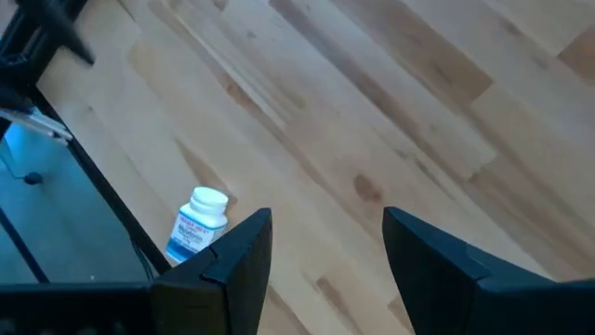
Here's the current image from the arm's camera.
where's the white-capped bluish bottle relative to the fingertips? xyz in centimeters, axes x forward, y left, z up
Answer: [21.4, 12.0, -3.8]
